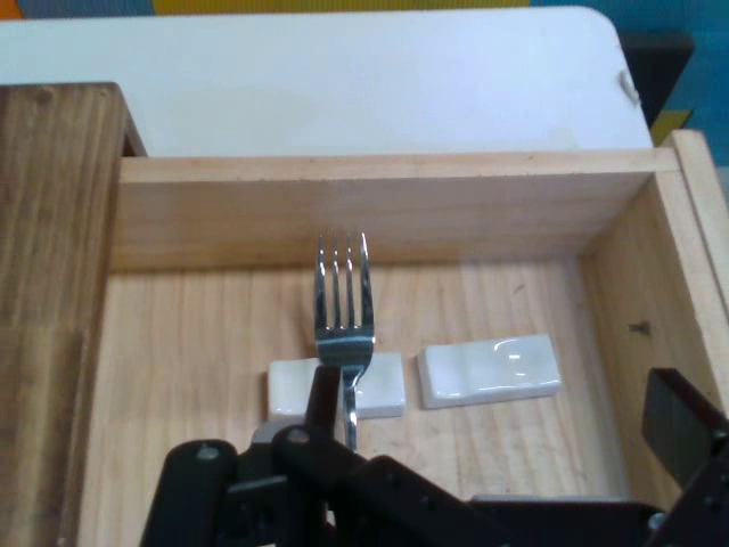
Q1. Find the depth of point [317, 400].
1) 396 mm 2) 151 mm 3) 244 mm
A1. 2

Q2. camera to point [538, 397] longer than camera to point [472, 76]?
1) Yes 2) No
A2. 2

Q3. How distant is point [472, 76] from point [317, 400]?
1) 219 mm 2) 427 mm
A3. 2

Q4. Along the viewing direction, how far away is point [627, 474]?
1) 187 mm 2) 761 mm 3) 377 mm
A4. 3

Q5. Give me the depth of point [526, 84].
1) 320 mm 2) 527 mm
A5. 2

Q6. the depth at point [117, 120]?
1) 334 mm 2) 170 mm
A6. 1

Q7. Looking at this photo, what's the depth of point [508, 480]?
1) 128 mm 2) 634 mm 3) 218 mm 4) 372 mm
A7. 4

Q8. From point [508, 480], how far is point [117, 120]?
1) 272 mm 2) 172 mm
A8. 1

